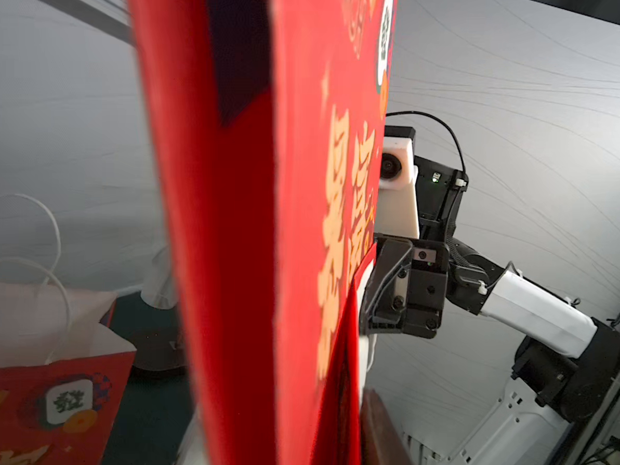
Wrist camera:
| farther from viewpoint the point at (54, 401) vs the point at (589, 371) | The point at (589, 371). |
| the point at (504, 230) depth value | 720 millimeters. |
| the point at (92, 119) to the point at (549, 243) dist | 910 millimeters. |
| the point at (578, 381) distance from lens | 424 millimeters. |
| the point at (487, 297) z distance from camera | 363 millimeters. |
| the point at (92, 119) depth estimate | 646 millimeters. |
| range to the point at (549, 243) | 691 millimeters. |
